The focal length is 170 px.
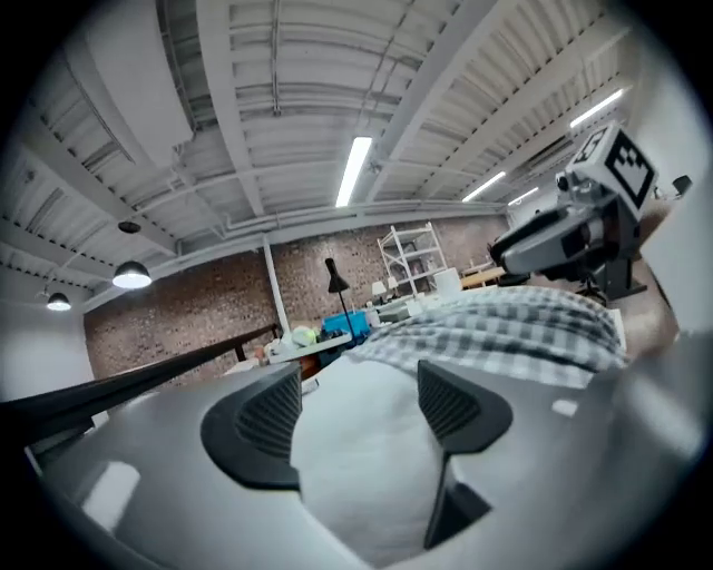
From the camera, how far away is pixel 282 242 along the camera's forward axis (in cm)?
283.1

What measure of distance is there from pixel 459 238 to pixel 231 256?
524.0 cm

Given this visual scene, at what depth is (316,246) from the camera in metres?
3.037

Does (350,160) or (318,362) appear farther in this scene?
(350,160)

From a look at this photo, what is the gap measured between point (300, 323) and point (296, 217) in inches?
85.58

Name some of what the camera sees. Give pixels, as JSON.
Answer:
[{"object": "white pillow", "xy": [358, 490]}]

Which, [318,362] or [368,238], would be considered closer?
[318,362]

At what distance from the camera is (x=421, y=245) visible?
3.686 m

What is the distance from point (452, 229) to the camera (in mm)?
4098

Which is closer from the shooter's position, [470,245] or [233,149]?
[233,149]

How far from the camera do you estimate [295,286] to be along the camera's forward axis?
2.785 meters

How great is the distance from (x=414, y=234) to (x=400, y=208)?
2.734ft

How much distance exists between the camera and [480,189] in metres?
2.891

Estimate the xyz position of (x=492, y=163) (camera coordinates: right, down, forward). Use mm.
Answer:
(3014, -2724, 2816)

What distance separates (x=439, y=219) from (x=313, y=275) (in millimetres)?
3420

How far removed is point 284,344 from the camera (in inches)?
26.64

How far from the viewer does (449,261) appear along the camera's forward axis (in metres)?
3.831

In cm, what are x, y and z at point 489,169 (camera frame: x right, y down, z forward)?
(310.9, -272.0, 307.6)
